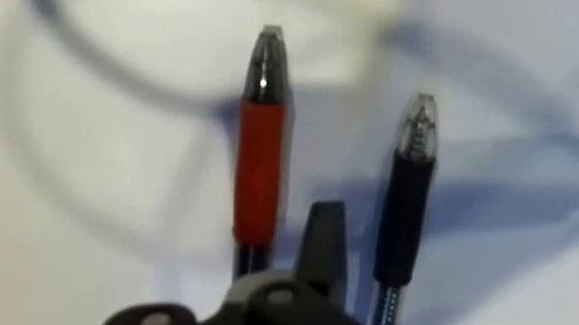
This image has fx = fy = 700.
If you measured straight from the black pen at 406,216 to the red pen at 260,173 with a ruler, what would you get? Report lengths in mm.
39 mm.
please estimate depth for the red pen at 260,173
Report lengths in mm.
171 mm.
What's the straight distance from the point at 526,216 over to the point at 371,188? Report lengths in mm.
46 mm.
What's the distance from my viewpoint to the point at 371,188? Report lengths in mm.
184 mm.
